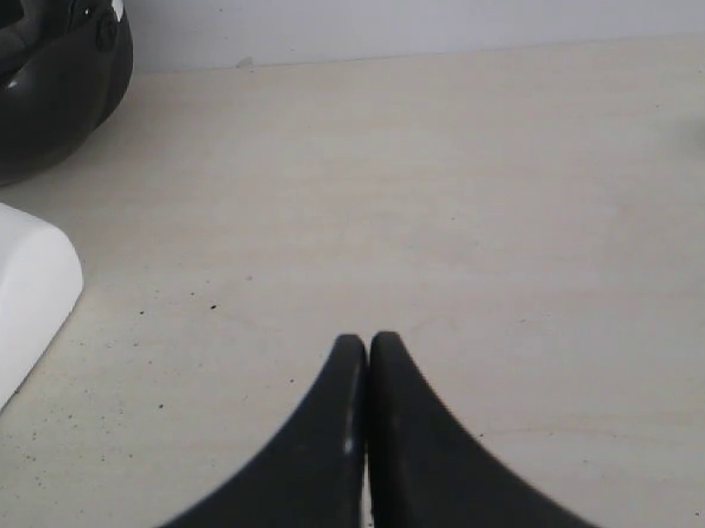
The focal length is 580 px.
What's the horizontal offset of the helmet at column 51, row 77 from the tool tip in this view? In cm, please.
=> 22.8 cm left, more or less.
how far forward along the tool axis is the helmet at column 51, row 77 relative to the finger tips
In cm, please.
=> Approximately 34.2 cm.
